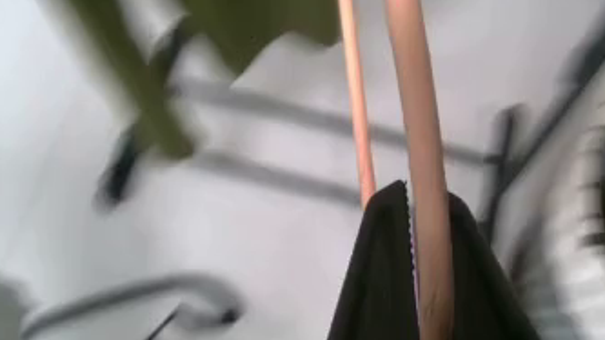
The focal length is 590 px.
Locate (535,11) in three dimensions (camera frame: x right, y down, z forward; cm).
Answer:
(49.6, -33.7, 123.1)

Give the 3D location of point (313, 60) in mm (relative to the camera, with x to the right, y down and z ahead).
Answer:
(26, -225, 1248)

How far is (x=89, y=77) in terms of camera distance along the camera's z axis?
1303mm

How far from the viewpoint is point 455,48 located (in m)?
1.226

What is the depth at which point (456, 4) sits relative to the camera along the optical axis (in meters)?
1.258

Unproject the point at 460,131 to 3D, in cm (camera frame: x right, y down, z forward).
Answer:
(31.8, -7.6, 116.2)

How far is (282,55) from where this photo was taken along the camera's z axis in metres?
1.260

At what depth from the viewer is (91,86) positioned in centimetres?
130.0

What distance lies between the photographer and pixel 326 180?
1179 millimetres

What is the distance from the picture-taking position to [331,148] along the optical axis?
1196 millimetres

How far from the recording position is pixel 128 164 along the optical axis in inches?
48.37

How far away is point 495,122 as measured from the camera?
115.7cm
